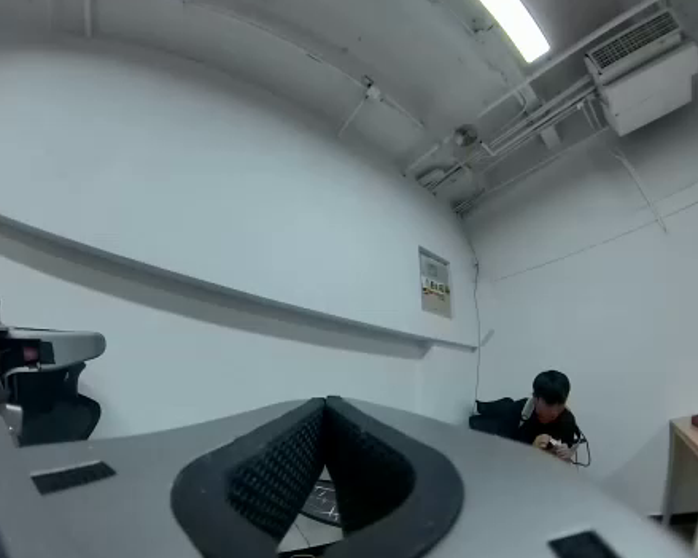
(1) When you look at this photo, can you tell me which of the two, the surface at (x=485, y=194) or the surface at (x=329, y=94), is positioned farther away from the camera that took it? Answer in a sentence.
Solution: Comparing the surface at (x=329, y=94) and the surface at (x=485, y=194), the more distant object is the surface at (x=485, y=194).
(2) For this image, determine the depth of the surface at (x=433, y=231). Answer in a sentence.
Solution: The distance from the camera to the surface at (x=433, y=231) is 2.2 m.
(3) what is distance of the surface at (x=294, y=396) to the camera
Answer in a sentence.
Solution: The surface at (x=294, y=396) has a depth from the camera of 1.2 m.
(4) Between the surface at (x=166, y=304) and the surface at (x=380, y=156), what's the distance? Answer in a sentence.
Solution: As the crow flies, the surface at (x=166, y=304) to the surface at (x=380, y=156) is 2.1 m.
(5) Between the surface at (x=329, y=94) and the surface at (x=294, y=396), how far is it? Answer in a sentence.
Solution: Measured in 3D, the distance from the surface at (x=294, y=396) to the surface at (x=329, y=94) is 2.2 m.
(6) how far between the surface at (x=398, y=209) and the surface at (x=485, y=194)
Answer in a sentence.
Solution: The surface at (x=485, y=194) lies at a distance from the surface at (x=398, y=209) of about 1.2 m.
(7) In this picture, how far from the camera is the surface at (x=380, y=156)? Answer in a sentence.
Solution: The camera is separated from the surface at (x=380, y=156) by 2.1 m.
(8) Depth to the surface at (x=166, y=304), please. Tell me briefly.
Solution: The depth at the surface at (x=166, y=304) is 0.9 m.
